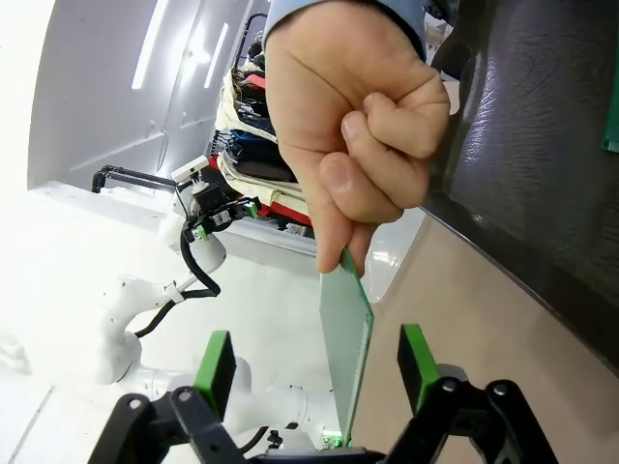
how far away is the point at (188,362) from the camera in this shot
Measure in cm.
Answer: Estimated at 215.3 centimetres.
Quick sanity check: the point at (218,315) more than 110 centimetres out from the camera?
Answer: yes
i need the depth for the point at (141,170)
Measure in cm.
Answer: 357.6 centimetres, roughly.
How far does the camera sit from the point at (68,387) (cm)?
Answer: It's 238.6 centimetres away.
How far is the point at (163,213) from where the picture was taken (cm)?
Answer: Its depth is about 199.7 centimetres.
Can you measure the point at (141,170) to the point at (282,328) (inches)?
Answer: It comes to 105.3 inches.
